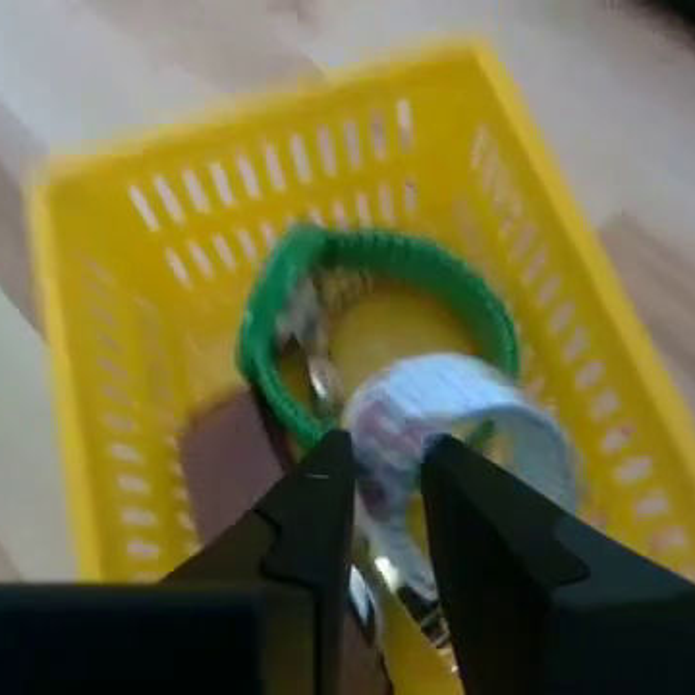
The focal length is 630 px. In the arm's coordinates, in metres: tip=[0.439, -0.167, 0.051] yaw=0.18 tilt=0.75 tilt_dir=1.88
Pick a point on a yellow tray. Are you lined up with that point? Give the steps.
Yellow tray: at (97, 290)
Spot straight below the gripper: (389, 455)
Gap right in the image ~ -0.069 m
Gap up in the image ~ 0.045 m
Image right, in the arm's axes = (cos(yaw), sin(yaw)) = (cos(0.18), sin(0.18)) = (0.984, 0.179)
Image up, in the arm's axes = (-sin(yaw), cos(yaw)) = (-0.179, 0.984)
Move = gap right * image right + gap up * image up = -0.069 * (0.984, 0.179) + 0.045 * (-0.179, 0.984) = (-0.076, 0.032) m
New position = tip + move = (0.439, -0.167) + (-0.076, 0.032) = (0.363, -0.135) m
Length of the move = sqrt((-0.076)**2 + 0.032**2) = 0.082 m
Lined up (within 0.02 m)? 0.082 >= 0.02, so no
